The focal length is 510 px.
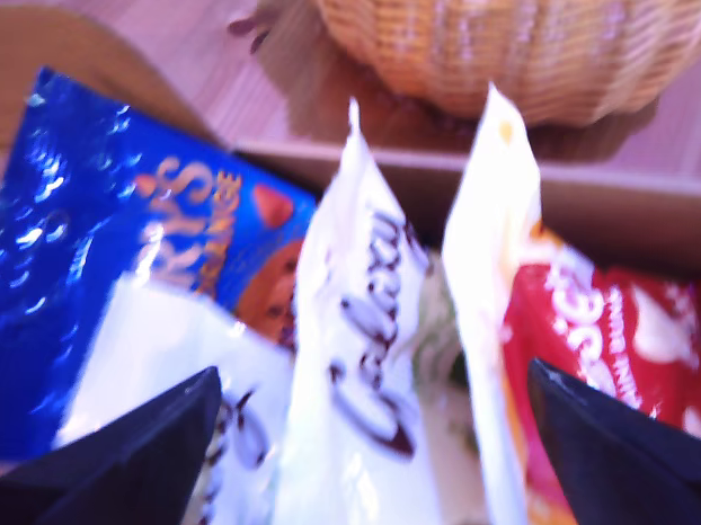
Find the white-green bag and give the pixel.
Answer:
(364,375)

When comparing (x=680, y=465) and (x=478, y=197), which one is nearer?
(x=680, y=465)

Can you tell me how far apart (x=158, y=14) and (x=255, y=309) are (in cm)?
24.0

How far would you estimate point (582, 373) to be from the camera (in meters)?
0.15

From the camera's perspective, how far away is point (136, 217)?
0.535 feet

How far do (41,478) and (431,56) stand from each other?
7.51 inches

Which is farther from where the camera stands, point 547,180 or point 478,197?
point 547,180

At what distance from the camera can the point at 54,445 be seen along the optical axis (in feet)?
0.44

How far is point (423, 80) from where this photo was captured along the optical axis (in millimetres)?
221

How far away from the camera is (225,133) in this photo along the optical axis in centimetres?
27.9

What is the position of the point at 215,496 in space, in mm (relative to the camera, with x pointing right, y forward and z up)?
(-37, 142, -65)

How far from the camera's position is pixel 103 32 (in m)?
0.18

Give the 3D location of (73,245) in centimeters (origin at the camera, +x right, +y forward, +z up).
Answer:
(-8.2, 15.2, 0.5)

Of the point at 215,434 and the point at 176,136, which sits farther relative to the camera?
the point at 176,136

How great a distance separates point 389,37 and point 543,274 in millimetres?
118

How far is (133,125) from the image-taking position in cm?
17.3

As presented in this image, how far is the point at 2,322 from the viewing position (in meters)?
0.14
